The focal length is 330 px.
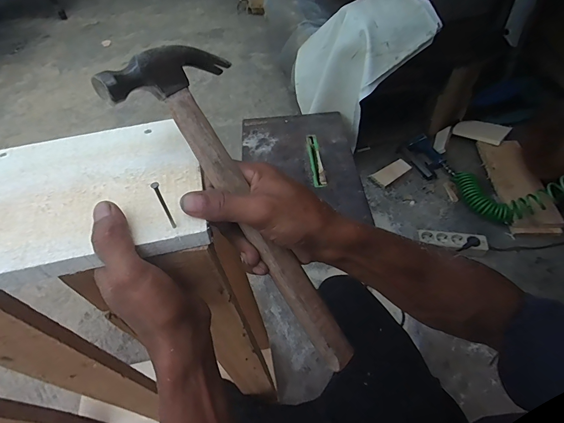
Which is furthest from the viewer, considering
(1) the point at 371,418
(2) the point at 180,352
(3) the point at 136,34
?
(3) the point at 136,34

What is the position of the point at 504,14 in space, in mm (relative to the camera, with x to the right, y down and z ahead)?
(589, -521, 877)

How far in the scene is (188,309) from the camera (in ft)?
0.868

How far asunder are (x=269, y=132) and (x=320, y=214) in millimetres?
824

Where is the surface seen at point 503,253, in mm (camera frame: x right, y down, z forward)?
(633, 119, 949)

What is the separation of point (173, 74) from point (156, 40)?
217.1 cm

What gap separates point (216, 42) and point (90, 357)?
1972 mm

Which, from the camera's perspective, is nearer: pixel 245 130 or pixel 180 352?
pixel 180 352

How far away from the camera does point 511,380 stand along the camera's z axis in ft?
1.109

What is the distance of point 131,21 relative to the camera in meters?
2.233

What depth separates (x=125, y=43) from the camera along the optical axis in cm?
206.0

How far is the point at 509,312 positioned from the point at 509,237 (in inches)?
31.54

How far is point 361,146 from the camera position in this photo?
1310 millimetres

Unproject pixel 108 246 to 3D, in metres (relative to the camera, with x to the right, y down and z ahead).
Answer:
(-0.122, 0.025, 0.235)

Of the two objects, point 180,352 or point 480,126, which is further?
point 480,126

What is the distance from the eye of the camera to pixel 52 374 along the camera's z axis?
0.416 meters

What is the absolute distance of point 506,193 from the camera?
1.047 metres

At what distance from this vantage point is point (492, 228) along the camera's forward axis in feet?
3.323

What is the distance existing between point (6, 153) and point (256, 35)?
1.931 meters

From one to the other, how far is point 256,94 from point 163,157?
1.374 m

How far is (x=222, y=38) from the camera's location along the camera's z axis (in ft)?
6.576

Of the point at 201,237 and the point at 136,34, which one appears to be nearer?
the point at 201,237

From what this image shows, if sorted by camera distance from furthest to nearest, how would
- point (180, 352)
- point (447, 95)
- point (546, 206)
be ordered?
point (447, 95)
point (546, 206)
point (180, 352)
